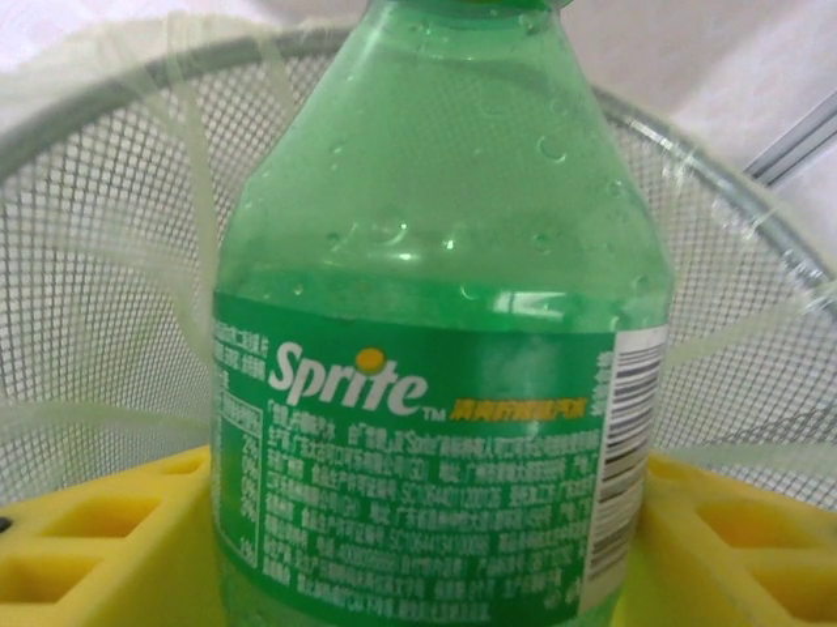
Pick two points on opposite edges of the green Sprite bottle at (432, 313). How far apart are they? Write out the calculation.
Actual size ~ 5.9 cm
Edge pixels: (213, 313), (668, 313)
Apparent size = 668 - 213 = 455 px
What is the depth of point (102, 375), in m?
0.171
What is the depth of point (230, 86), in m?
0.144
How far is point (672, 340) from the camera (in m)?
0.206
